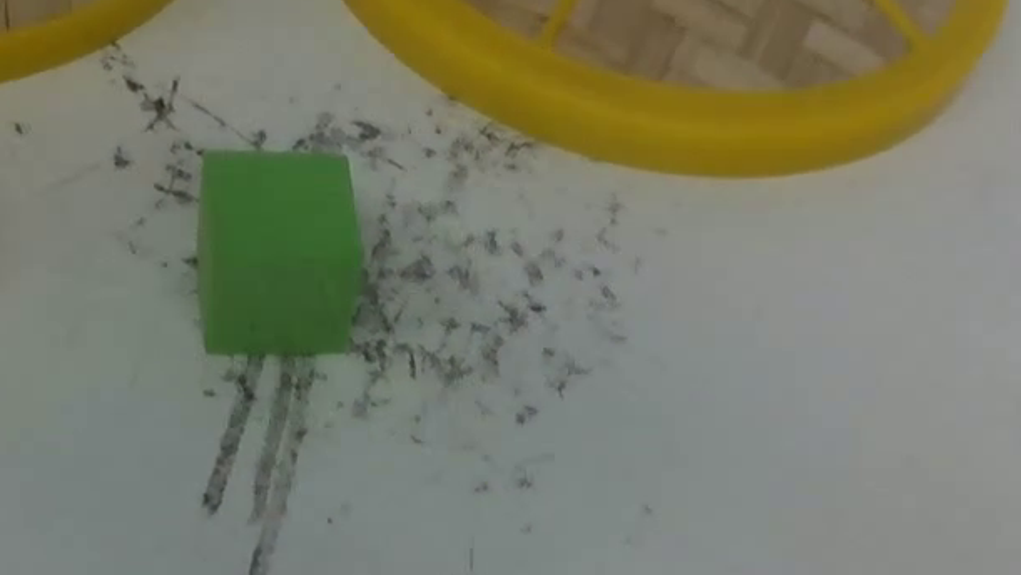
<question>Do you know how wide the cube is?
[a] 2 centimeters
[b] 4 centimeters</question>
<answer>b</answer>
